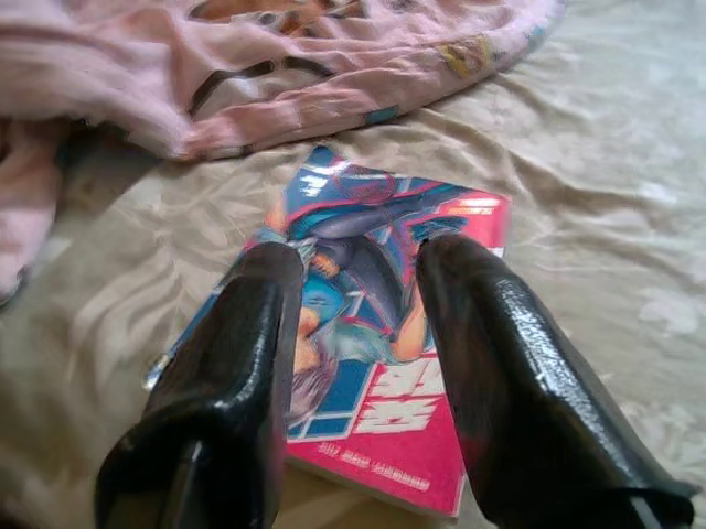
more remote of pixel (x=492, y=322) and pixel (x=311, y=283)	Pixel (x=311, y=283)
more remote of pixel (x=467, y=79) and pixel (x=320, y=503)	Pixel (x=467, y=79)
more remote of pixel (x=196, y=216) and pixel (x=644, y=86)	Pixel (x=644, y=86)
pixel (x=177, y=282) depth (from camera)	26.4 cm
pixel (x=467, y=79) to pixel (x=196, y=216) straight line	28.4 cm
